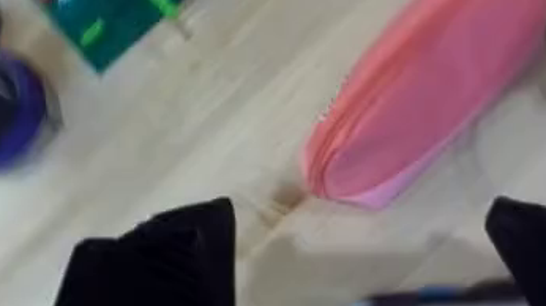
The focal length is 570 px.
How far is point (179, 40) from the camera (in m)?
0.494
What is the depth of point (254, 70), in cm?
47.5
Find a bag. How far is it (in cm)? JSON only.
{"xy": [461, 40], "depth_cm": 37.1}
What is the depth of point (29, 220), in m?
0.487
